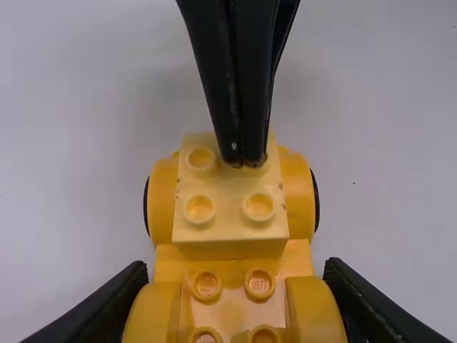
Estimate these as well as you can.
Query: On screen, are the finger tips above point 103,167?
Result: No
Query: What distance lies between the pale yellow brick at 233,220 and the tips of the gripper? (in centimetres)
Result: Approx. 3 centimetres
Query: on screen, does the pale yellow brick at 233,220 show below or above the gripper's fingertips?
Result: Above
